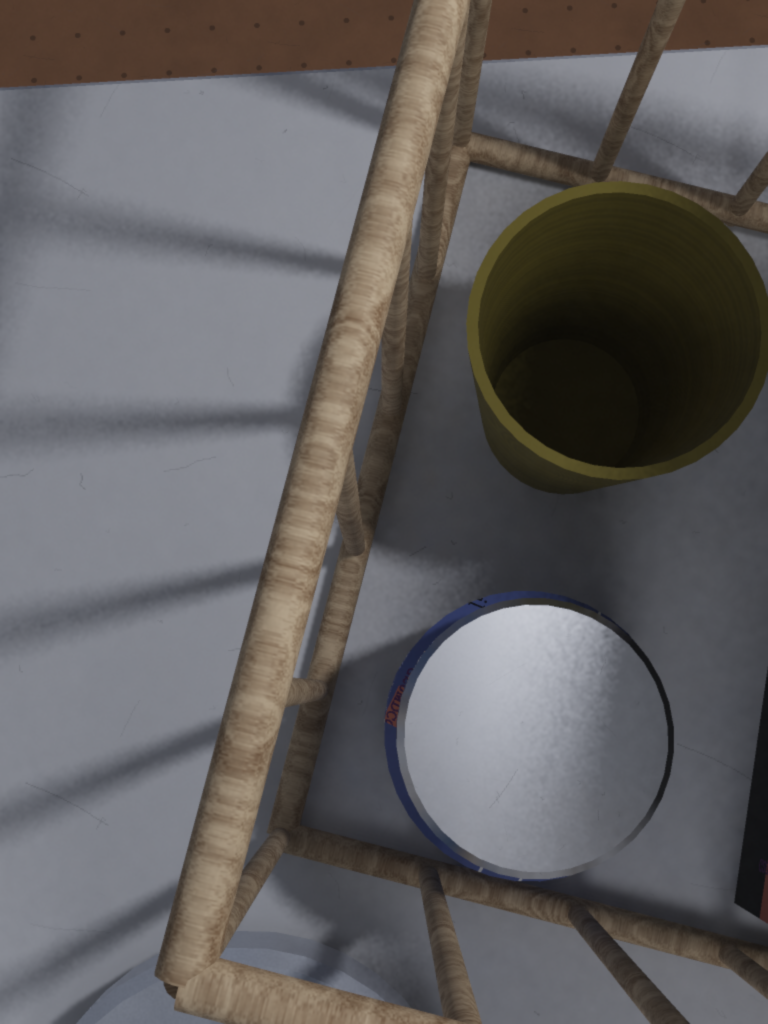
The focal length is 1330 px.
Question: What is the distance between the camera and the jar seen at (528,736)?
Answer: 336 millimeters.

Question: What is the depth value of the cup seen at (614,337)?
Answer: 429 millimeters.

Question: Estimate the camera's range to point (277,967).
Answer: 387 millimeters.

Question: Distance from camera: which is greater, point (169,243) or point (264,846)?
Answer: Point (169,243).

Question: How far is point (432,695) from where the picture was taken?
Answer: 337 millimeters.

Question: Tell me if point (615,611) is nearer to the camera than 680 millimeters. True or false?
Answer: True.

Question: Tell me how far into the scene point (682,646) sits, measured from the camera.
Answer: 433 millimeters.

Question: Roughly how far is the jar seen at (528,736) from the cup seen at (614,337) in the actual scene?
Answer: 151 millimeters.

